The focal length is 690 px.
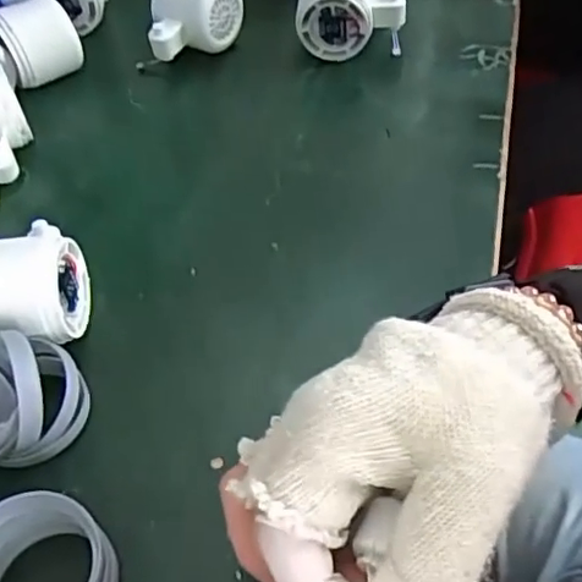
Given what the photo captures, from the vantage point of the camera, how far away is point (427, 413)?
217mm

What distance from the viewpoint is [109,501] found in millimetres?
340

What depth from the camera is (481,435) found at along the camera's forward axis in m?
0.21

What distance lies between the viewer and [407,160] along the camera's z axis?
47.4cm

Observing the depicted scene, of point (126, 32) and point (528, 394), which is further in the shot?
point (126, 32)

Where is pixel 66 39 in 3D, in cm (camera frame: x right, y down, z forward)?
(-17.6, -19.9, 55.2)

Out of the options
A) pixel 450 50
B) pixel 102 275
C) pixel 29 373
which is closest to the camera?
pixel 29 373

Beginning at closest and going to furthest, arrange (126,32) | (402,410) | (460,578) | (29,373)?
(460,578) < (402,410) < (29,373) < (126,32)

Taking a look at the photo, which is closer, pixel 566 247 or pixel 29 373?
pixel 29 373

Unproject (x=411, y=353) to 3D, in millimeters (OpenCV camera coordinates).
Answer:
(41, 21, 232)

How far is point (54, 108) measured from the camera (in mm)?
553

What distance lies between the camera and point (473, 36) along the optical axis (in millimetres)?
561

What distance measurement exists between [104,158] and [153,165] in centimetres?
3.9

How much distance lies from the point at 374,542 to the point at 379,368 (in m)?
0.06

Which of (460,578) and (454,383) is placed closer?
(460,578)

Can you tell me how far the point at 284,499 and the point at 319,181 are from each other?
0.29 m

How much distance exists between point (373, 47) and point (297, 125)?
110 millimetres

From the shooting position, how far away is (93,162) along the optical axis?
51.9 cm

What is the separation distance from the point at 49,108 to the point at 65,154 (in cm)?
5.3

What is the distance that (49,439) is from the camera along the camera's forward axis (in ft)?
1.13

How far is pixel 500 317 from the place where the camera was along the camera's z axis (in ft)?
0.81

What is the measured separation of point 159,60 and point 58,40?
0.08 m

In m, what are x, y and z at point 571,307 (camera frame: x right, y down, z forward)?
(0.106, 0.006, 0.252)
